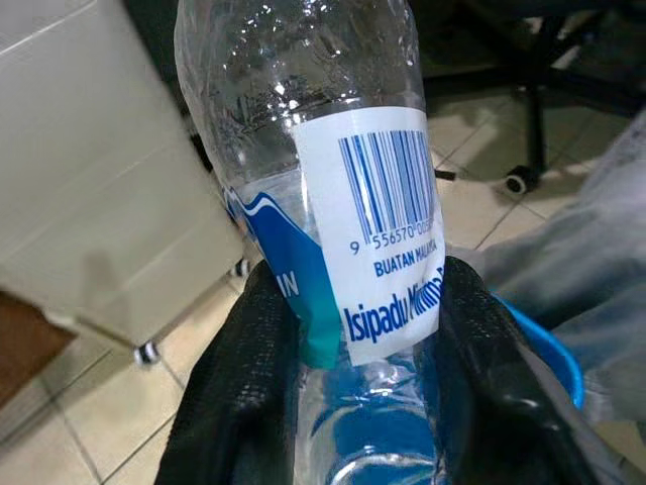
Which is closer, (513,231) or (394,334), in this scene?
(394,334)

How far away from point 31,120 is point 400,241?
0.454 metres

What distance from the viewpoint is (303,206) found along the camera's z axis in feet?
0.206

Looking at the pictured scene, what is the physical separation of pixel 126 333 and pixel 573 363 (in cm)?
66.6

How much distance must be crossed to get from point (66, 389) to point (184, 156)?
1.874 feet

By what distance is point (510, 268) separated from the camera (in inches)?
19.42

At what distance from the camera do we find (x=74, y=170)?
17.66 inches

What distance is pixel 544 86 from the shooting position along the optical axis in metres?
0.943

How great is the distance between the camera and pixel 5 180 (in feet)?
1.330

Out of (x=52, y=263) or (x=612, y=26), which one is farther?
(x=612, y=26)

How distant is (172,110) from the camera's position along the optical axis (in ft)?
1.614

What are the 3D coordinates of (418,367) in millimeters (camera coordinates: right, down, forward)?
(16, 21, 69)

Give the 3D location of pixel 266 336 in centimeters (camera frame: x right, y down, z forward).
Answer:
(-0.9, 1.4, 6.1)

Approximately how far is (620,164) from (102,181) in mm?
569

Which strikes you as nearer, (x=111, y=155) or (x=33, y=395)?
(x=111, y=155)

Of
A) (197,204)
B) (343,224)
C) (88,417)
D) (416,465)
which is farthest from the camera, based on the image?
(88,417)

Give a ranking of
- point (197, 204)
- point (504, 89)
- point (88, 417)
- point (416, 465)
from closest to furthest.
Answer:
point (416, 465)
point (197, 204)
point (88, 417)
point (504, 89)

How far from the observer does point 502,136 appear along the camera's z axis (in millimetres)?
910

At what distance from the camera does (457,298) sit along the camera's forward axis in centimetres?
6.7

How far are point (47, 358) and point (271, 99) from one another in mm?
966

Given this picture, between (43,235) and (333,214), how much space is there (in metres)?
0.524

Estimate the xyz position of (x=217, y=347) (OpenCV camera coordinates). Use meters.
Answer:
(-0.016, 0.016, 0.061)

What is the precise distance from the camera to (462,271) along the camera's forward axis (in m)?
0.073
